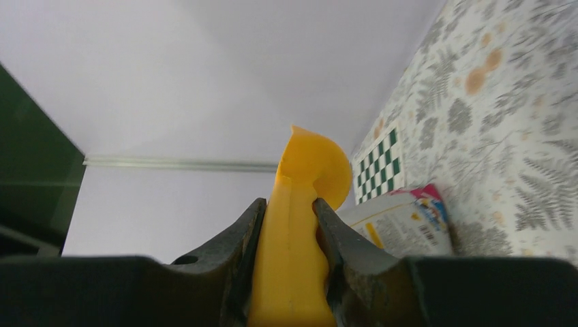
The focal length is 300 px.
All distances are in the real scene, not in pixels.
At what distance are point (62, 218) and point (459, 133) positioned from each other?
273.2 centimetres

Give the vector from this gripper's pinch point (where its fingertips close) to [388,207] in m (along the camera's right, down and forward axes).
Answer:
(0.143, 0.041, 0.284)

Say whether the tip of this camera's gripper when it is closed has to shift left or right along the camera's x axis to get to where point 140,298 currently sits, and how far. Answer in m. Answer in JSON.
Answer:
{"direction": "left", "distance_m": 0.016}

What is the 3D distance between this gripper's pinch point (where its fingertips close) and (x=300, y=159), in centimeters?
3.2

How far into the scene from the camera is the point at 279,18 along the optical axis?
569 millimetres

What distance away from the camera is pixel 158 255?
932mm

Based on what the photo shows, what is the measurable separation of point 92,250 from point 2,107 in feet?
5.539

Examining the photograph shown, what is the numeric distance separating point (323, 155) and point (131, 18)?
58.0 cm

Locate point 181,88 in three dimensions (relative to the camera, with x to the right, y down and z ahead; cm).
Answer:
(-27.5, -19.6, 73.3)

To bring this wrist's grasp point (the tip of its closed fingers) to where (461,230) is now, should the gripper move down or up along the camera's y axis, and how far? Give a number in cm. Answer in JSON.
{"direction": "down", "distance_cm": 8.2}

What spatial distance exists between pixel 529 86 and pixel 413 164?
286mm

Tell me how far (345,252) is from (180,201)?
1.023m

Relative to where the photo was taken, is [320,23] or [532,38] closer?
[532,38]

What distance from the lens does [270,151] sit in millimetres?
1014

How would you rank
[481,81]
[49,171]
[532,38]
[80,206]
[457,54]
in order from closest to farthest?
[532,38]
[481,81]
[457,54]
[80,206]
[49,171]

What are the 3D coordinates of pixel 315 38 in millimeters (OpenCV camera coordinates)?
(49, -268, 613)

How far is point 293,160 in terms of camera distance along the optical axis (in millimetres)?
170

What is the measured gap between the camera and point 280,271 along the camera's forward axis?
0.277ft

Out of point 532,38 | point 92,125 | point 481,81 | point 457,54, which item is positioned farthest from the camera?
point 92,125

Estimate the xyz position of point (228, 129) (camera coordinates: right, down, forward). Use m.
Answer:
(-0.191, -0.112, 0.895)

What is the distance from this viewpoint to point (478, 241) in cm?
42.1

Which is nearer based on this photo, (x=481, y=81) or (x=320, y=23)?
(x=481, y=81)

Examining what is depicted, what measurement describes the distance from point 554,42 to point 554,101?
0.066m

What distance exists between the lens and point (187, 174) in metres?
1.061

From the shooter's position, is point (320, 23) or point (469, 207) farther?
point (320, 23)

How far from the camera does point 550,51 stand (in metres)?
0.325

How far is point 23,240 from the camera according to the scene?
2244mm
